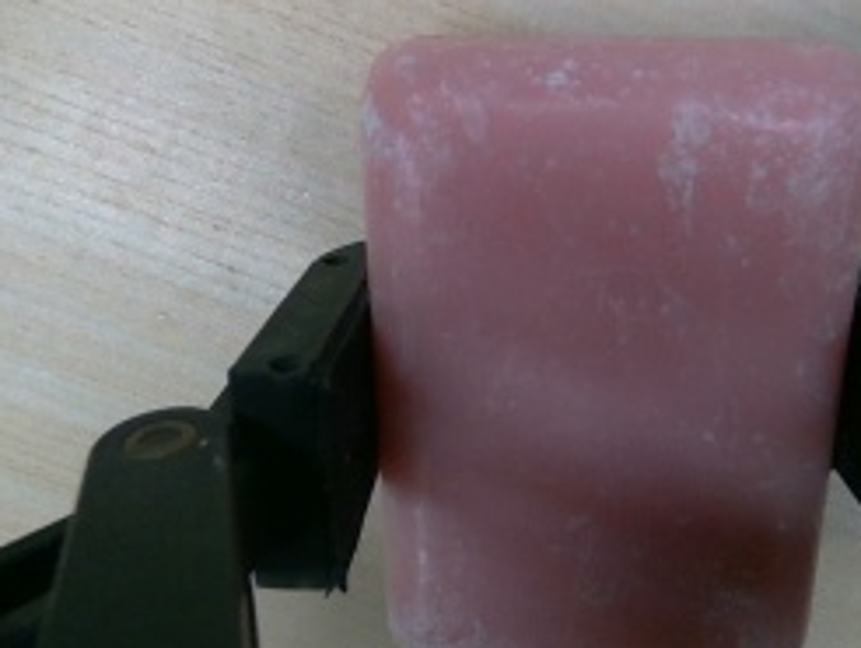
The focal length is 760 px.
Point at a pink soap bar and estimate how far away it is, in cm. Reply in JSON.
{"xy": [617, 183], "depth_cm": 7.0}
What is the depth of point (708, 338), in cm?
7.4
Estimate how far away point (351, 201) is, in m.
0.11
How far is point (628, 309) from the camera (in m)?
0.07
